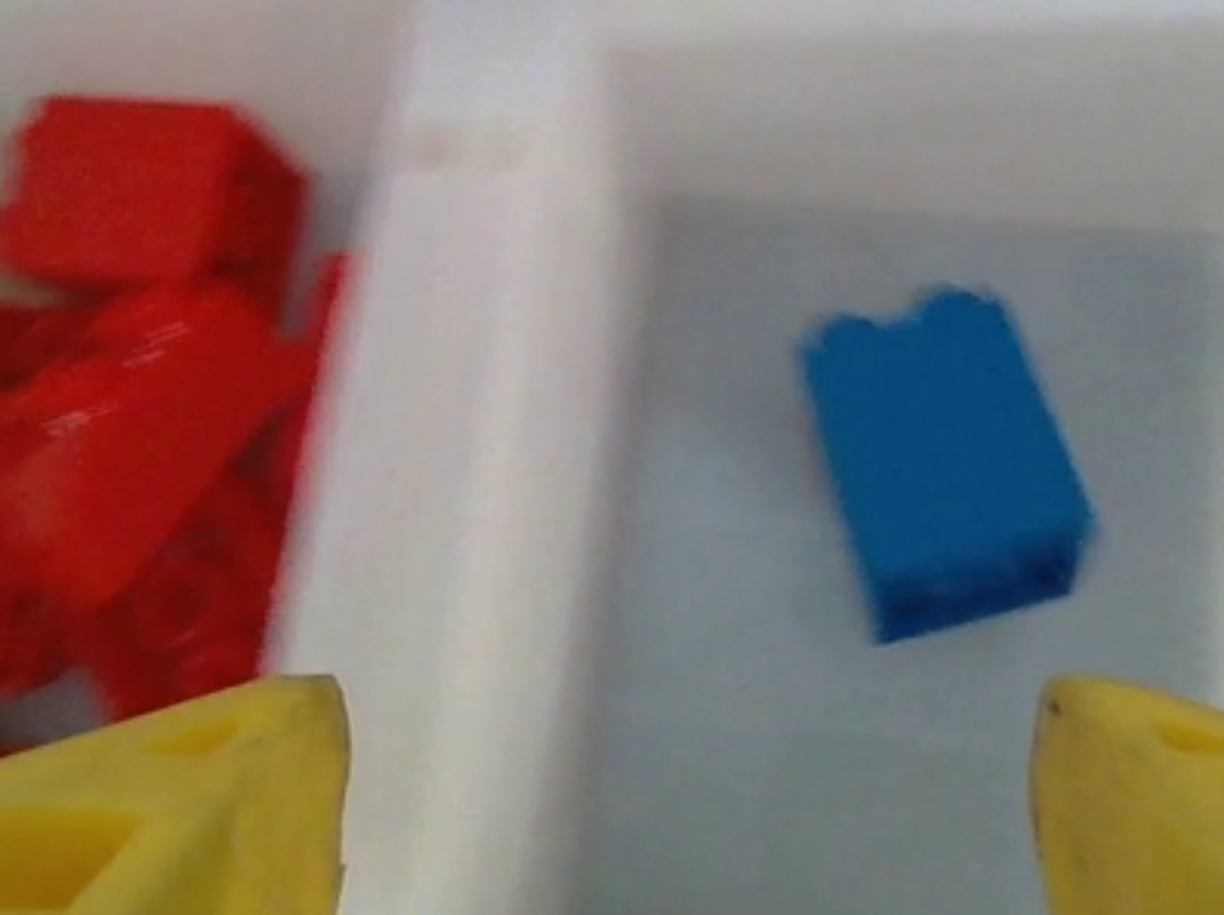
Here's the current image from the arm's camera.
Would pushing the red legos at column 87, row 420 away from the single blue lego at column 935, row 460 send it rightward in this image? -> No
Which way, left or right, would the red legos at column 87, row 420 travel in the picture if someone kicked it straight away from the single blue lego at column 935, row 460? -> Left
